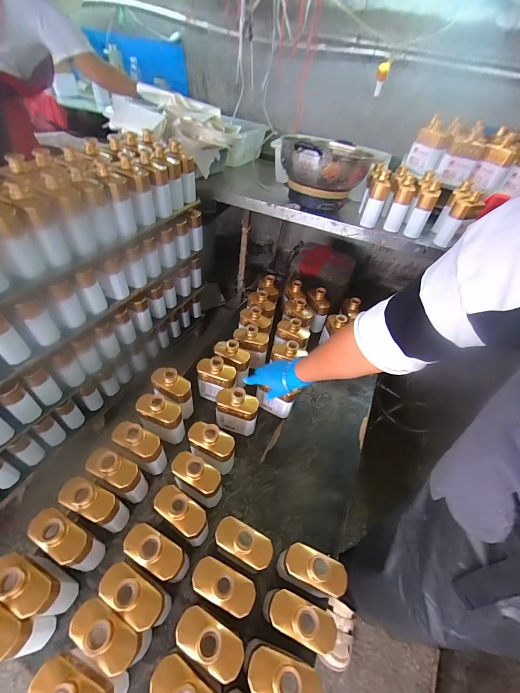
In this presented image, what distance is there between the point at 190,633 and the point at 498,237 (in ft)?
2.17

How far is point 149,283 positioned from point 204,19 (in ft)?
4.38

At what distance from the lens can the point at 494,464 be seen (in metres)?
0.37

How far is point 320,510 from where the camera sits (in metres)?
0.72

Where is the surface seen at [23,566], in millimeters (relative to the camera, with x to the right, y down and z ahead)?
(-405, 377, 486)

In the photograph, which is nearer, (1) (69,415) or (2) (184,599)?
(2) (184,599)

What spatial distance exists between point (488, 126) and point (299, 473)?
167.1cm

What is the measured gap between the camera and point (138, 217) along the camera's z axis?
2.674 feet

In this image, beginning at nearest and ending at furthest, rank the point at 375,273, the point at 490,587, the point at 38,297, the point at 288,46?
the point at 490,587, the point at 38,297, the point at 288,46, the point at 375,273

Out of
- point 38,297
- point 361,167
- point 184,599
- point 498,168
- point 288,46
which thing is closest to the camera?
point 184,599

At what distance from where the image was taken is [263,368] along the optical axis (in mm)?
637

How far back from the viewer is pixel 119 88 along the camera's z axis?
1.07 meters

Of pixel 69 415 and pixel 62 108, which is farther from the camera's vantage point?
pixel 62 108

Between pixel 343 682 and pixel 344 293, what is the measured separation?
1.32 meters

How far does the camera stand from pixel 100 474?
1.959 feet

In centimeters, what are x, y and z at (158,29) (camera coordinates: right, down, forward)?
(-52.7, -164.0, 146.9)

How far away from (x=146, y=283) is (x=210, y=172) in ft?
1.90

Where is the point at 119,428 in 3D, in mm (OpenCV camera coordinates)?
(-324, 190, 657)

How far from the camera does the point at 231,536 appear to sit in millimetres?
548

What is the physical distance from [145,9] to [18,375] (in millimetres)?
1779

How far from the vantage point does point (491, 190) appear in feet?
3.77

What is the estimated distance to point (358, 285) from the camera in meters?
1.93

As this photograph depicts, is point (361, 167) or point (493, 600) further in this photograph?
point (361, 167)
